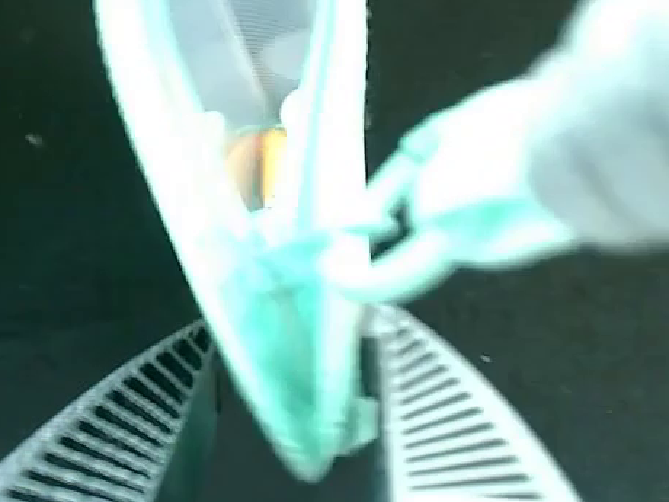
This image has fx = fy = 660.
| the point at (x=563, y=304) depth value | 32.0 centimeters |
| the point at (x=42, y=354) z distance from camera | 27.5 centimeters |
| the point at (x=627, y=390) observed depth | 31.1 centimeters |
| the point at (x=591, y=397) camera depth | 30.7 centimeters |
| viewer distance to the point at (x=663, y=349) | 32.0 centimeters |
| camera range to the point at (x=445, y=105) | 34.4 centimeters |
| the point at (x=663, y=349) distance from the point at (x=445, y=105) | 15.7 centimeters |
